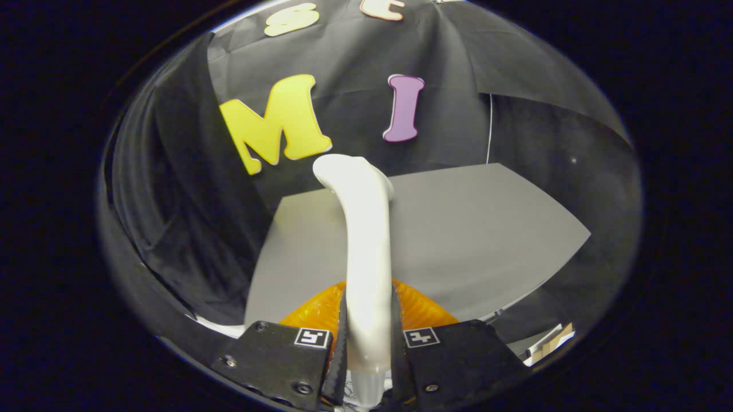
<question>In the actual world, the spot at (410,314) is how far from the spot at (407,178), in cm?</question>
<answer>31.3 cm</answer>
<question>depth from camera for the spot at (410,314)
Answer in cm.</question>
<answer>9.3 cm</answer>
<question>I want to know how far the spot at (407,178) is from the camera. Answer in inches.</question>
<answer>14.4 in</answer>
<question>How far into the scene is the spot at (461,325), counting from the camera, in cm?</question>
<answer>6.7 cm</answer>
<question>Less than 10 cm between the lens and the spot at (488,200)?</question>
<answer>no</answer>
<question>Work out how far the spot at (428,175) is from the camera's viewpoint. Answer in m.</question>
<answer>0.364 m</answer>
